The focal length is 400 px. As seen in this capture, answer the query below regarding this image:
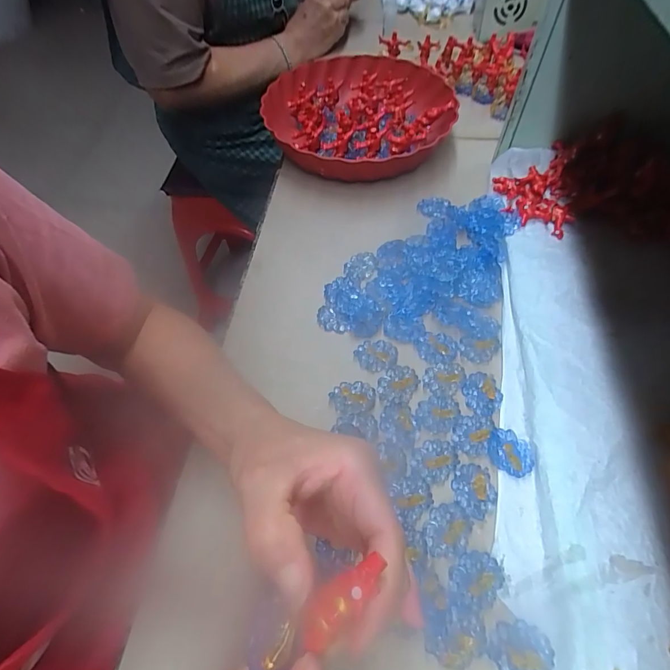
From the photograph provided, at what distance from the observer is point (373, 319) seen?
0.38 m

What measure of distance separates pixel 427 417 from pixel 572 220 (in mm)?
268

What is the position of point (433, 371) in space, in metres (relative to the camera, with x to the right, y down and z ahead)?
(0.088, 0.033, 0.357)

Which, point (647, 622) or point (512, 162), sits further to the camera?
point (512, 162)

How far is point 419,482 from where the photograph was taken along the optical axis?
0.30 meters

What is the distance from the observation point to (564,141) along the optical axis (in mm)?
443

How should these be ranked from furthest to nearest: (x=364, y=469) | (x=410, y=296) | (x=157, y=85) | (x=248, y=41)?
(x=248, y=41), (x=157, y=85), (x=410, y=296), (x=364, y=469)

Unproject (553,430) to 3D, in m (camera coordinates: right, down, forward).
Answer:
(0.168, 0.074, 0.309)

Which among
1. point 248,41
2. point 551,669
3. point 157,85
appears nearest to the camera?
point 551,669

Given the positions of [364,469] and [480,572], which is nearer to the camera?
[364,469]

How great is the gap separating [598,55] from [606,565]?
45.1cm

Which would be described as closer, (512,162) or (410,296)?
(410,296)

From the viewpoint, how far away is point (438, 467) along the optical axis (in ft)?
1.02

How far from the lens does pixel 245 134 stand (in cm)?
70.9

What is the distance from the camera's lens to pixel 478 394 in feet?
1.12

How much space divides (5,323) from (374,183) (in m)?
0.40

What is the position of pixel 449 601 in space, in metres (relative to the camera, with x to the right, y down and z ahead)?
(0.076, 0.177, 0.267)

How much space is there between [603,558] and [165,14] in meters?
0.72

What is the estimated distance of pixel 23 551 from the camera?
0.22m

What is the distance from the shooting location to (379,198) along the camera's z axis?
48.7 centimetres

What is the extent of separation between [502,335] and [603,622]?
0.21m

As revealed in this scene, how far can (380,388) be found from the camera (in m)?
0.35

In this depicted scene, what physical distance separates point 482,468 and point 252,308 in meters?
0.26
